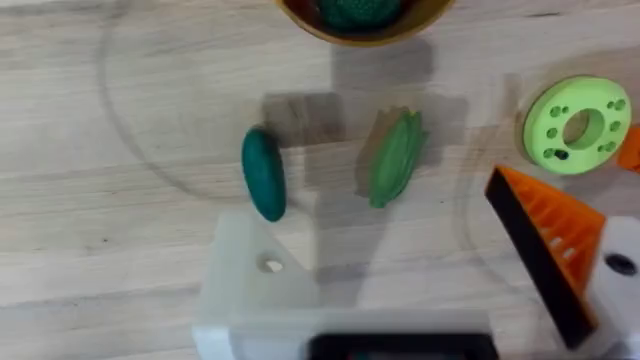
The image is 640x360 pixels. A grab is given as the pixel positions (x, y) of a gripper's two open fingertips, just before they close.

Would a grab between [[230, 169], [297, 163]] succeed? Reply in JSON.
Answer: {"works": true}

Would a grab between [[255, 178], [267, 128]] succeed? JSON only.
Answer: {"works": false, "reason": "finger_hits_object"}

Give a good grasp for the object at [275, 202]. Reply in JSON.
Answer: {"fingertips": [[235, 176], [294, 169]]}

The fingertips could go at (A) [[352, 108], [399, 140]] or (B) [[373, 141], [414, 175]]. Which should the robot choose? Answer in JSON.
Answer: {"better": "B", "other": "finger_hits_object"}

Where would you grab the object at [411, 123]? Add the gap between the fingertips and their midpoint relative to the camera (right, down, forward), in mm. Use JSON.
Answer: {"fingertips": [[369, 146], [417, 170]], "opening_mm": 52, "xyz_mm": [72, -24, 342]}

